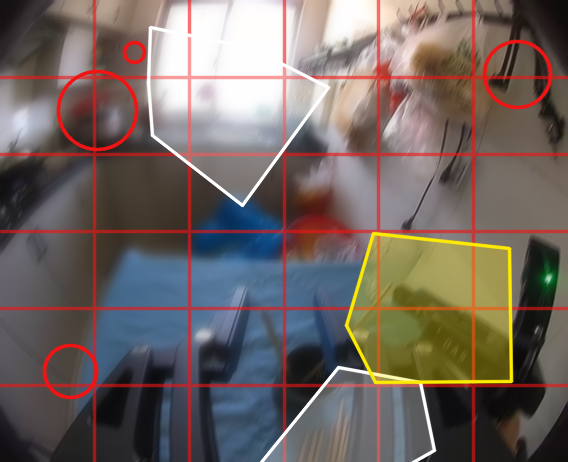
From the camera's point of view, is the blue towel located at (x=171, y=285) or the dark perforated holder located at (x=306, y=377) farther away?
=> blue towel
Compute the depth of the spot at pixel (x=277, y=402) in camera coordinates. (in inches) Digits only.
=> 10.4
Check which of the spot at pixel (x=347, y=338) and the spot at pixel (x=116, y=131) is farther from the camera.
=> spot at pixel (x=116, y=131)
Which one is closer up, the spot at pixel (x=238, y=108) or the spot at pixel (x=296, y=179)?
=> spot at pixel (x=296, y=179)
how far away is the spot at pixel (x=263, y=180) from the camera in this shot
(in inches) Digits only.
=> 52.5
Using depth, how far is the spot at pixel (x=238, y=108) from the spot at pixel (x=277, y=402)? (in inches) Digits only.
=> 73.8
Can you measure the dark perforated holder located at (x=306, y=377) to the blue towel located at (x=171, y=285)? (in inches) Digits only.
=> 12.8
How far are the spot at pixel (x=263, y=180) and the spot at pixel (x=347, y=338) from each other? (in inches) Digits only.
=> 51.9
